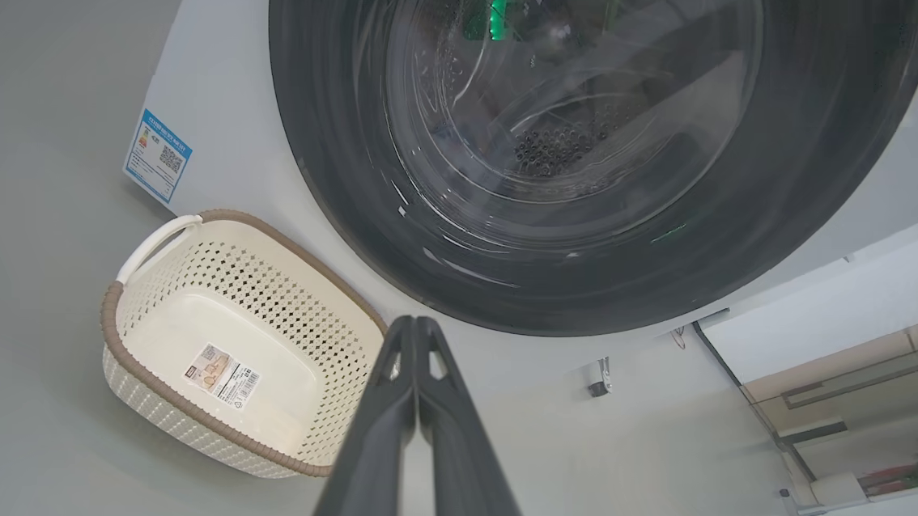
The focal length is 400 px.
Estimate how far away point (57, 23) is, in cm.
56.5
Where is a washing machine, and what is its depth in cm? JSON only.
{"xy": [567, 152], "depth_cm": 39.7}
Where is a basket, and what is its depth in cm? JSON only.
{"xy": [243, 334], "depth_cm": 53.1}
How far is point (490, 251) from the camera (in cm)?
42.3
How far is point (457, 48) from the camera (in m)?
0.369
